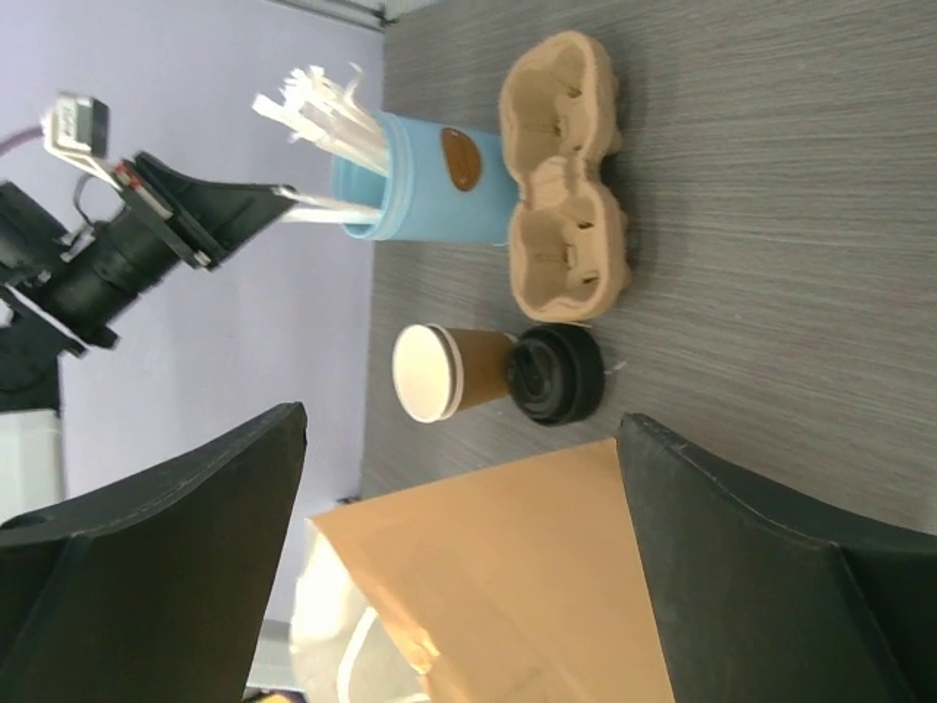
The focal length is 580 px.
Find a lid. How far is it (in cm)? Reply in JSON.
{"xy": [554, 365], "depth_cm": 47.3}
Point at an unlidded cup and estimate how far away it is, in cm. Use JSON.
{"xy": [450, 372], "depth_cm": 48.8}
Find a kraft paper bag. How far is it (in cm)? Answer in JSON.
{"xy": [499, 574], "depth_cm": 29.8}
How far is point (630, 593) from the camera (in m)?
0.307
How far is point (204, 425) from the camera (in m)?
0.781
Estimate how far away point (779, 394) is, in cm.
37.2
